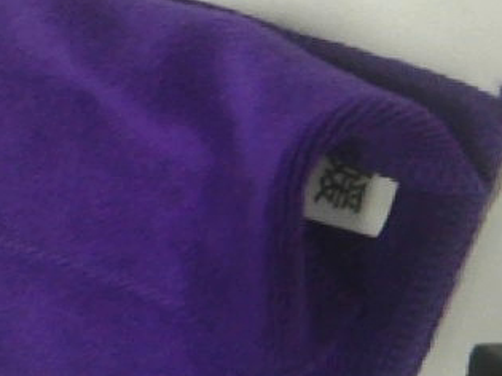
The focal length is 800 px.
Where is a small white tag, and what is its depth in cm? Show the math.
Location: (352, 191)
Endpoints: (338, 227), (358, 170)
Span in the image = sqrt((358 - 338)^2 + (227 - 170)^2) = 60 px
Actual span: about 1.3 cm
Distance = focal length * actual span / span in the image = 800 * 1.3 / 60 = 17.3 cm
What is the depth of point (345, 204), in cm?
16.4
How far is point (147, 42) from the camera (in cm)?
16.9
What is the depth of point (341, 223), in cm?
16.5
